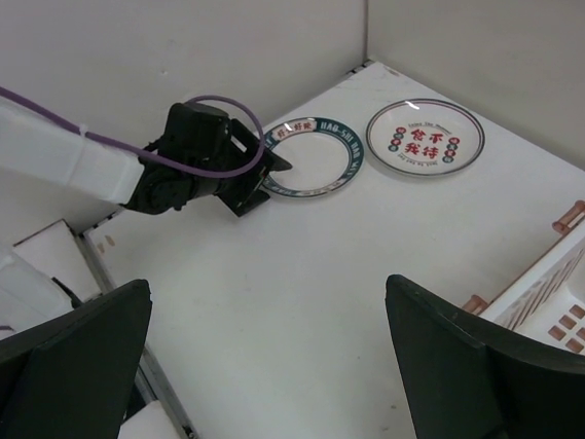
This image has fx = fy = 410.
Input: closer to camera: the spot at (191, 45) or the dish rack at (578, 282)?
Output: The nearer one is the dish rack at (578, 282).
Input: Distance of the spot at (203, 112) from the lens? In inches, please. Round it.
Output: Approximately 19 in.
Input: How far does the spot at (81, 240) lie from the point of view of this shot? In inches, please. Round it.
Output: The camera is 28 in from the spot at (81, 240).
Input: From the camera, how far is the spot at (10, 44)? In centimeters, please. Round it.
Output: 51 cm from the camera.
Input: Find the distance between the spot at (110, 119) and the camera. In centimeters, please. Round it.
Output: 65 cm from the camera.
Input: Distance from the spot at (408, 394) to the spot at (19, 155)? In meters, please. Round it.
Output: Roughly 0.35 m in a straight line.
